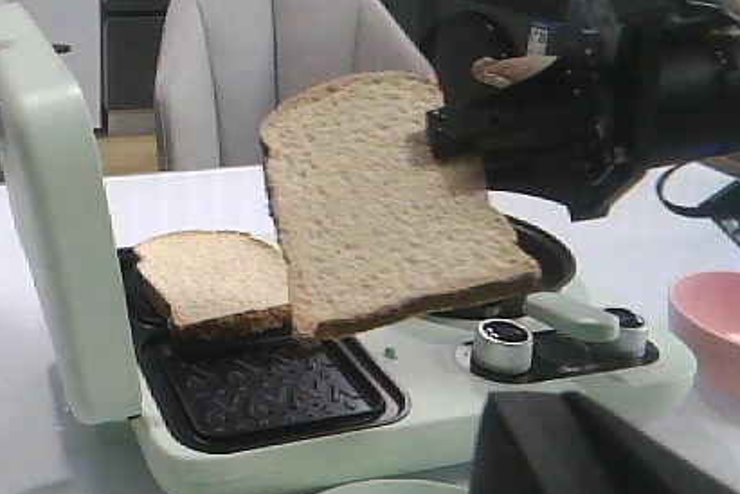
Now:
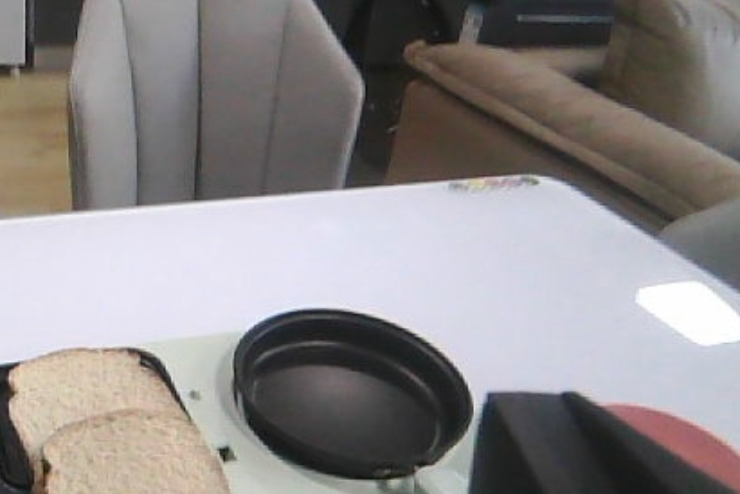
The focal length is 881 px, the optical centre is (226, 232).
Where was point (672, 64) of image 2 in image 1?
out of view
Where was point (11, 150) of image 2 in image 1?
hidden
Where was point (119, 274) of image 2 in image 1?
[219, 210]
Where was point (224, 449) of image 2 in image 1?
hidden
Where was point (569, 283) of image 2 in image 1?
[661, 211]
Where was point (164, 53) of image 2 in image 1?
[242, 57]
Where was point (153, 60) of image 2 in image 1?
[232, 64]
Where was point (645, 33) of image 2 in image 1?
hidden
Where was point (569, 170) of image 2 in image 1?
hidden
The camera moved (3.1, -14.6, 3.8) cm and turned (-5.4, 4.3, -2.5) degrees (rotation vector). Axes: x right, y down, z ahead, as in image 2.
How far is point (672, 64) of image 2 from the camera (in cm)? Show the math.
Match in image 1: out of view, so can't triangulate
Depth ≈ 182.5 cm
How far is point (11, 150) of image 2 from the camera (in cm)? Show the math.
Match in image 1: hidden, so can't triangulate
Depth ≈ 287.0 cm
